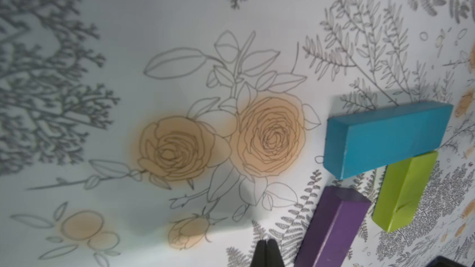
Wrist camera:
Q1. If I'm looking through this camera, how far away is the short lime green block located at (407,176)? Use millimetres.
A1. 126 millimetres

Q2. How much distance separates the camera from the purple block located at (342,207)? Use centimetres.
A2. 10.7 centimetres

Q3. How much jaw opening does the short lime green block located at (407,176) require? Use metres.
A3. 0.032 metres

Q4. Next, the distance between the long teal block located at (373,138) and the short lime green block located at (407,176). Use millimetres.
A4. 53 millimetres

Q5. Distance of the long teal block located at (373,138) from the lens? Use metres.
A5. 0.099 metres

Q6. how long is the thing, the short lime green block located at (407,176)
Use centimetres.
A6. 5.8 centimetres

